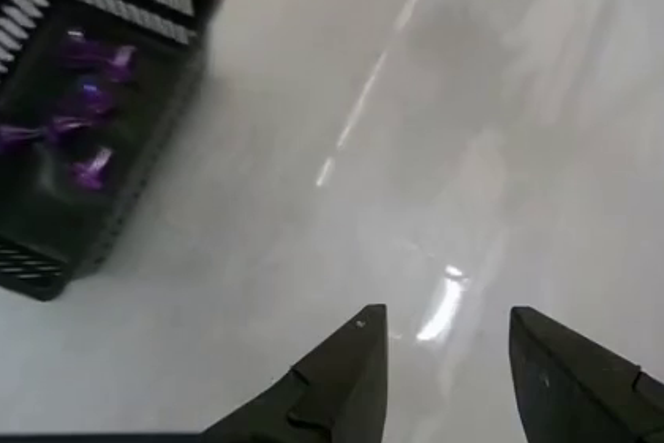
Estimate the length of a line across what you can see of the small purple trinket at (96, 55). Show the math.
True size ~ 3.6 cm
Endpoints: (64, 45), (132, 66)
Size in pixels = sqrt((132 - 64)**2 + (66 - 45)**2) = 71 px
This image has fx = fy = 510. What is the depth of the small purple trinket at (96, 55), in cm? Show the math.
Depth = focal length * true size / size in pixels = 510 * 3.6 / 71 = 25.9 cm
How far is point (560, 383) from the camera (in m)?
0.08
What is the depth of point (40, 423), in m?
0.24
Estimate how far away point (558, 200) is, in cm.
29.6
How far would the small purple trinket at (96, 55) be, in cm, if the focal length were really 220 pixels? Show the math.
Depth = focal length * true size / size in pixels = 220 * 3.6 / 71 = 11.2 cm
